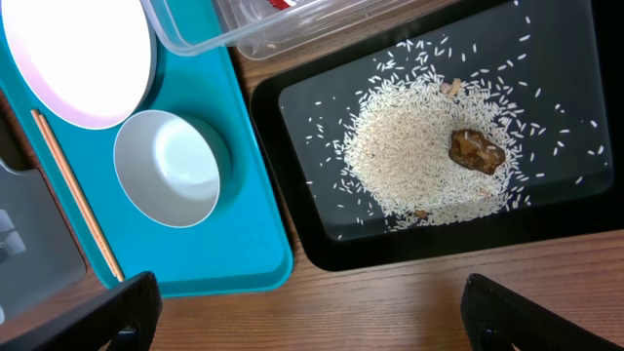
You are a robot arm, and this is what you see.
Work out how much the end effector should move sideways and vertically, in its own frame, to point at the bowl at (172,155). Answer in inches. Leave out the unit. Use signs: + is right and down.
(-6.1, 2.2)
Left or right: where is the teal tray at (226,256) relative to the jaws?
left
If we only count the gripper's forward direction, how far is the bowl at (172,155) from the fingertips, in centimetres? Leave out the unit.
25.5
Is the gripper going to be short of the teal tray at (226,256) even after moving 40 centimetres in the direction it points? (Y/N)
N
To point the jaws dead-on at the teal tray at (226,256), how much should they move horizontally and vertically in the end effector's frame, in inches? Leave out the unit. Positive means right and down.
(-4.0, 7.1)
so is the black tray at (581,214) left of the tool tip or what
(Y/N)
N
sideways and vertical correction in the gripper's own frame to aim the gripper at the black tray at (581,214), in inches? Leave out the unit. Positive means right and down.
(8.5, 2.4)
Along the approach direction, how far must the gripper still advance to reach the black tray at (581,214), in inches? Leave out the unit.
5.7
